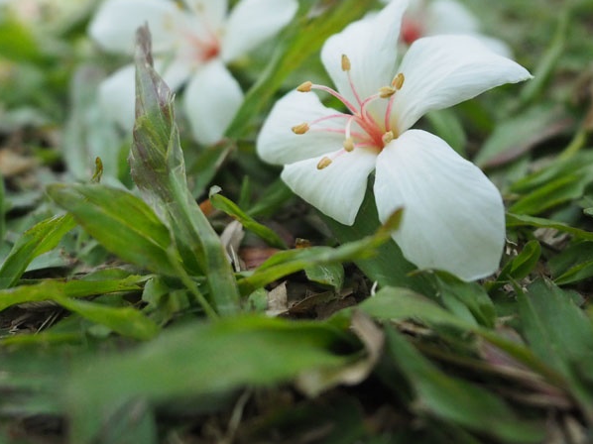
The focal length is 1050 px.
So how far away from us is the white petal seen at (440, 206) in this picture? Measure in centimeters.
Maybe 15.2 cm.
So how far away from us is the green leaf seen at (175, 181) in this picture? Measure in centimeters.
Maybe 17.0 cm.
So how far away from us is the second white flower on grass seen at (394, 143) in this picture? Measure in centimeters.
Maybe 16.4 cm.
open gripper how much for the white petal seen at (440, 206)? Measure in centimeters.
About 1.6 cm.
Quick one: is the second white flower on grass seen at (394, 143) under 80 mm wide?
Yes
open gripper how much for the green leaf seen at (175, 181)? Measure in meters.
0.007 m wide.
